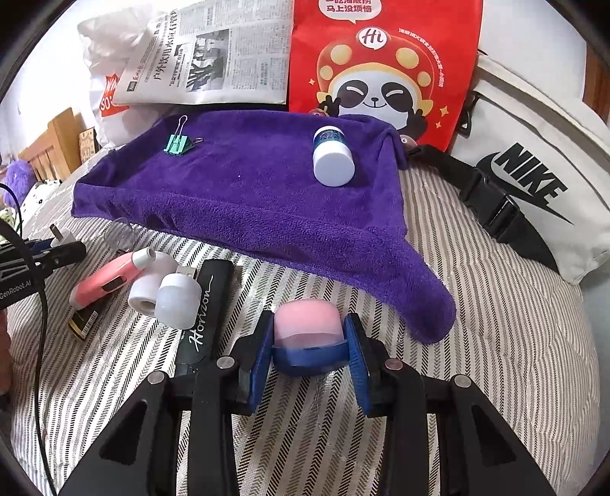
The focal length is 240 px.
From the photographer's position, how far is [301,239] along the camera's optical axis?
125 millimetres

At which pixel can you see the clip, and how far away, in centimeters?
(177, 144), 24.0 centimeters

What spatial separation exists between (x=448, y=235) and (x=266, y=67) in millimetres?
303

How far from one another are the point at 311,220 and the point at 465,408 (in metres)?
0.111

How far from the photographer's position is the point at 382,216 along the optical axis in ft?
0.469

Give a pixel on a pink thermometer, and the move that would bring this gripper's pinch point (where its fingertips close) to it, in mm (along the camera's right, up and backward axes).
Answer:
(111, 281), offset (-113, 24, 32)

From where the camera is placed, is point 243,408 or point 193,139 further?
point 193,139

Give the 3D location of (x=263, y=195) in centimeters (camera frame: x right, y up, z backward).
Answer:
(-3.9, 5.5, -19.1)

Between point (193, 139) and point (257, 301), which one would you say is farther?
point (193, 139)

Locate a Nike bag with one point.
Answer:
(534, 183)

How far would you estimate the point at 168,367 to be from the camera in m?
0.102

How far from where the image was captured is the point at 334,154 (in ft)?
0.592

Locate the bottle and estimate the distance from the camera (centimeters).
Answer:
(333,157), 18.2 centimeters

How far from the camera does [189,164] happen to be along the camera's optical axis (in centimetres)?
22.6

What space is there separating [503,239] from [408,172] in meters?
0.135

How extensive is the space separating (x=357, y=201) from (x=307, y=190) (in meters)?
0.045

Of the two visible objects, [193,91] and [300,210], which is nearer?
[300,210]

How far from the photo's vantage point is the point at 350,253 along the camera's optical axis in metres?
0.123

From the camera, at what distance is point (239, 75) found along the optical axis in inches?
9.54

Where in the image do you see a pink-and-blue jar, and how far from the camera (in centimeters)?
(307, 328), 10.4 centimeters

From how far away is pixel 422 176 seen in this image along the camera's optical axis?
252 mm

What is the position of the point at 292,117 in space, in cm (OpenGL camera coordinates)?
(-2.2, 18.0, -25.9)
